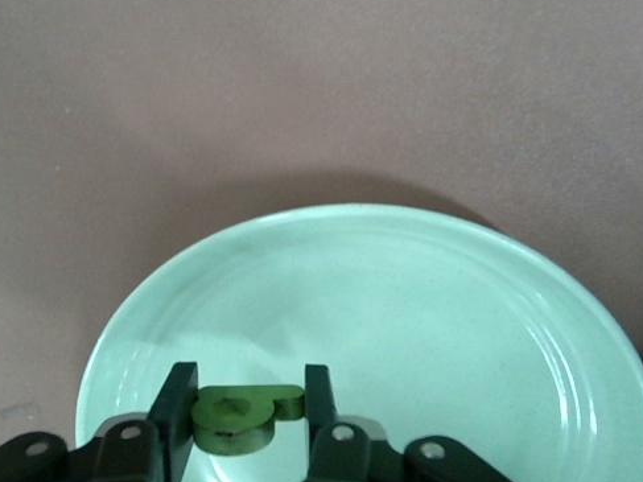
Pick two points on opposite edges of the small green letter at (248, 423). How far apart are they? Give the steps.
Actual size: about 1.9 cm
Edges: (247, 386), (249, 454)
Apparent size = sqrt((249 - 247)^2 + (454 - 386)^2) = 68 px
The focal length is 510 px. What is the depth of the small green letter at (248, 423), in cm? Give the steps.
Depth = focal length * actual size / apparent size = 510 * 1.9 / 68 = 14.2 cm
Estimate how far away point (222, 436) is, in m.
0.137
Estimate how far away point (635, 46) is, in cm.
15.1
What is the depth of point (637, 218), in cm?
16.5
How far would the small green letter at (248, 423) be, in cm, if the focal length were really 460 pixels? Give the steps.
Depth = focal length * actual size / apparent size = 460 * 1.9 / 68 = 12.9 cm
